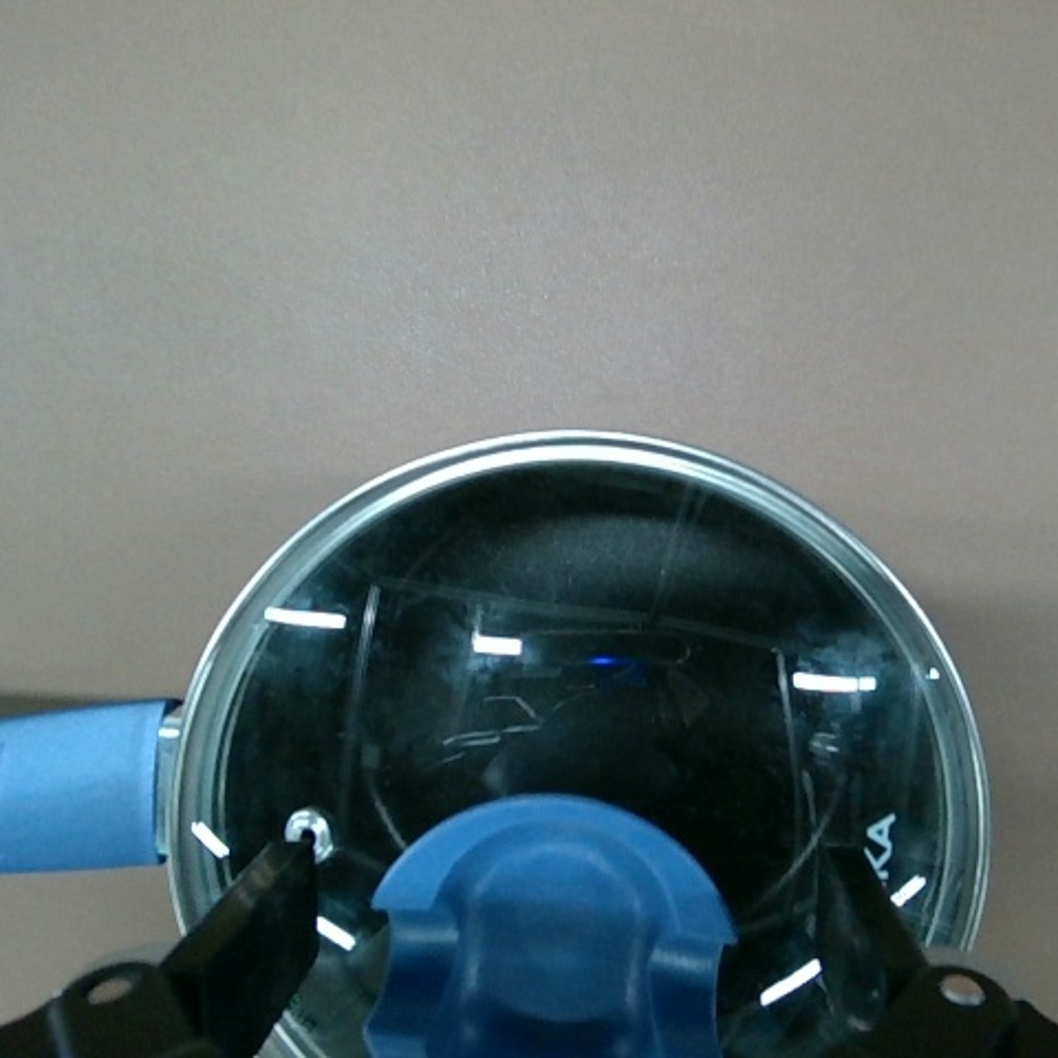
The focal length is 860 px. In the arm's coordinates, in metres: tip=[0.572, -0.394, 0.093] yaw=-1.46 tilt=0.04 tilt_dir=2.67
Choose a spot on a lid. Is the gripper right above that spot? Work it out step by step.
Lid: at (609, 618)
Spot straight below the gripper: (570, 861)
Error right in the image ≈ 0.008 m
Error up in the image ≈ 0.042 m
Image right, in the arm's axes = (cos(yaw), sin(yaw)) = (cos(-1.46), sin(-1.46)) = (0.111, -0.994)
Image up, in the arm's axes = (-sin(yaw), cos(yaw)) = (0.994, 0.111)
Move = error right × image right + error up × image up = 0.008 × (0.111, -0.994) + 0.042 × (0.994, 0.111) = (0.043, -0.003) m
New position = tip + move = (0.572, -0.394) + (0.043, -0.003) = (0.615, -0.397) m
Distance to move = √(0.043² + (-0.003)²) = 0.043 m
Lined up (within 0.02 m)? 0.043 ≥ 0.02, so no
